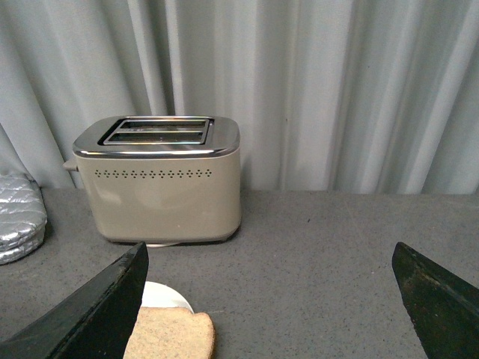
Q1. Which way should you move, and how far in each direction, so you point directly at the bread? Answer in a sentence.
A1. The planar move that aligns the end effector with the bread is 0.093m left and 0.259m down.

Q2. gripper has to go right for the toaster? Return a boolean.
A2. false

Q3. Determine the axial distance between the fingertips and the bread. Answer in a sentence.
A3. The along-axis distance from the fingertips to the bread works out to 0.138m.

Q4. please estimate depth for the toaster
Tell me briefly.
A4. The toaster sits 0.435m from the camera.

